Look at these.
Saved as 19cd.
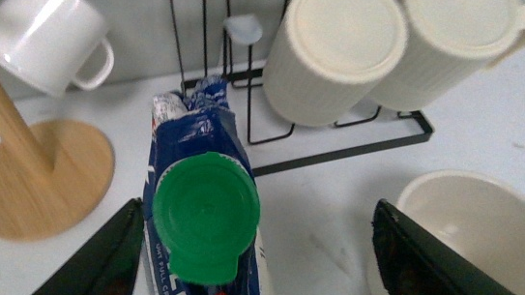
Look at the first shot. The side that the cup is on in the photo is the left.
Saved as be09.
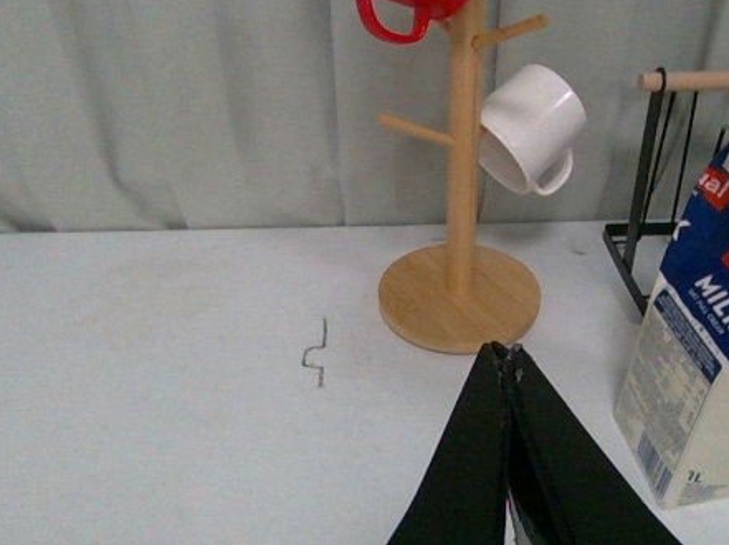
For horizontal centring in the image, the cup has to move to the left.
